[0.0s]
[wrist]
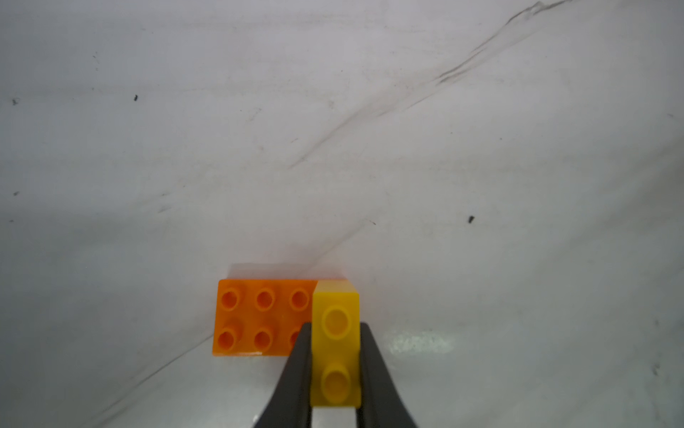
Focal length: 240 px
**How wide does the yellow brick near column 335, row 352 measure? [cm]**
1.6 cm

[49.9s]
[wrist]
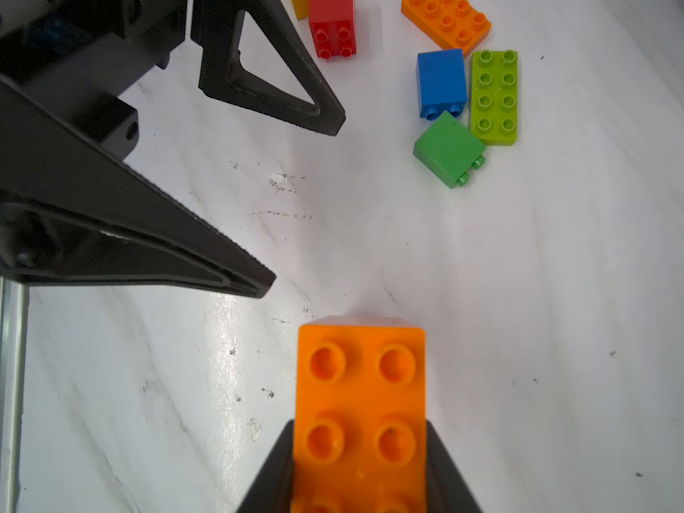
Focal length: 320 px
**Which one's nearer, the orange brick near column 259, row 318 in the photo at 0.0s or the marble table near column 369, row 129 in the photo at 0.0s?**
The orange brick

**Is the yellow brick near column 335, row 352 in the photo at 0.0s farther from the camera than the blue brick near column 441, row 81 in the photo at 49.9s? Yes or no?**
No

